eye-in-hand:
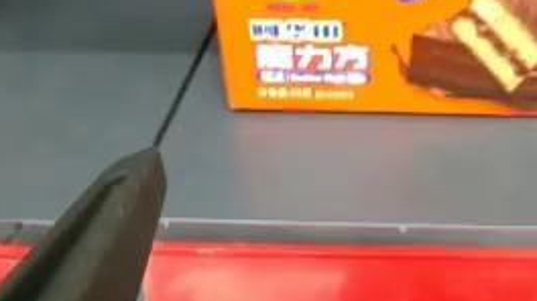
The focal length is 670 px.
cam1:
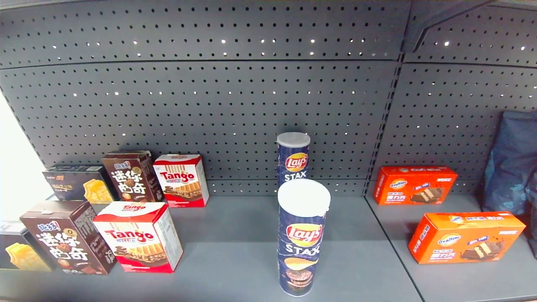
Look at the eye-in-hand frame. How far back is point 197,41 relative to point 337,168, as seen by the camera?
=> Around 111mm, I think.
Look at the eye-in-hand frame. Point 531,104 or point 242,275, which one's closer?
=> The closer one is point 242,275.
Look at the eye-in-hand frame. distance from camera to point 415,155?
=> Point 415,155 sits about 294mm away.
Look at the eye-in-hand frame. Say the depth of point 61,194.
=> I'd estimate 293mm.
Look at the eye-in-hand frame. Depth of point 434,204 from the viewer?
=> I'd estimate 263mm.
